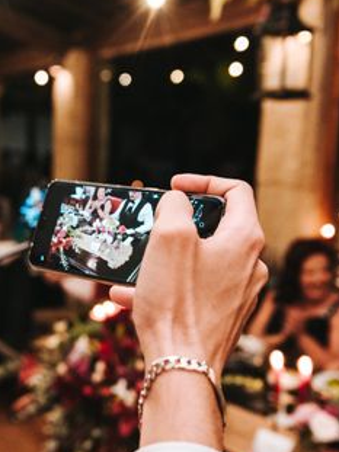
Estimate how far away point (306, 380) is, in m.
1.959
